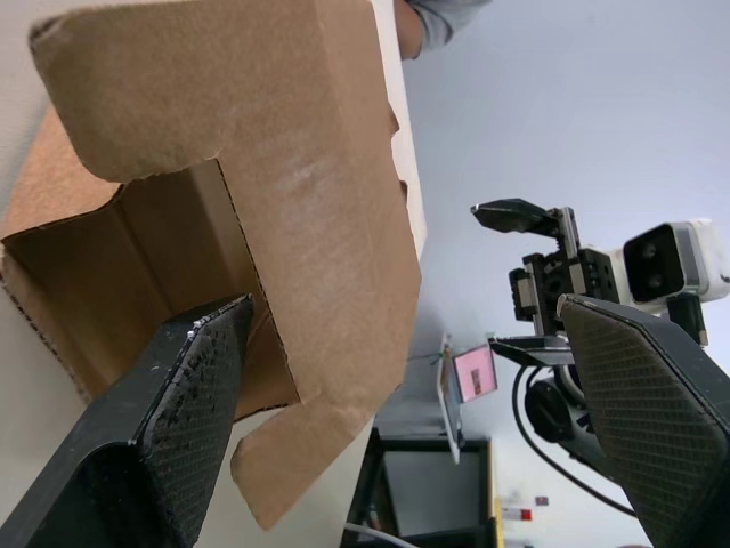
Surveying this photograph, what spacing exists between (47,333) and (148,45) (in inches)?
2.43

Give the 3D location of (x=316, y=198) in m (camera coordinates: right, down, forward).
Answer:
(-0.010, -0.016, 0.094)

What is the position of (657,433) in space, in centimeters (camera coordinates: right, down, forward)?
(4.4, 2.4, 6.7)

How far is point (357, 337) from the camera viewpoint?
0.373 feet

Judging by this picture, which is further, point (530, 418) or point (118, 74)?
point (530, 418)

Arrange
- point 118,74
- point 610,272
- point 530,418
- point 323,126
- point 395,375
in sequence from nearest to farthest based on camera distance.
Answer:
point 118,74 → point 323,126 → point 395,375 → point 610,272 → point 530,418

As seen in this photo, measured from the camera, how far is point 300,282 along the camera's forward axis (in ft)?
0.317

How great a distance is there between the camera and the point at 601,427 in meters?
0.085

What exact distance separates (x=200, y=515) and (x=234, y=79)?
7.2 cm

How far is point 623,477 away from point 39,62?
0.110 meters

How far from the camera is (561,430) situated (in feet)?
1.280

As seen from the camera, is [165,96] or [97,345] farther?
[97,345]

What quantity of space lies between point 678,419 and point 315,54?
8.6 centimetres

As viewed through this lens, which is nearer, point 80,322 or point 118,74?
point 118,74

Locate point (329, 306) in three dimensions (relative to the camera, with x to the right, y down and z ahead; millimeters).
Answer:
(-8, 8, 104)

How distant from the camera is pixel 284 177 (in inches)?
3.45

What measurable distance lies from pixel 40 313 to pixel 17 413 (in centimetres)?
2.0

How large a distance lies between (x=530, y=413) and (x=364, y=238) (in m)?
0.374

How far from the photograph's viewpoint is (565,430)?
388 mm

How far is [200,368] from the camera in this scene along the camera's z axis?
70 mm

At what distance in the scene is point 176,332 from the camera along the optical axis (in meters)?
0.071

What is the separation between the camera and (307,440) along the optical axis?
0.358 ft

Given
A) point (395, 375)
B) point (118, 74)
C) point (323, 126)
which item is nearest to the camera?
point (118, 74)
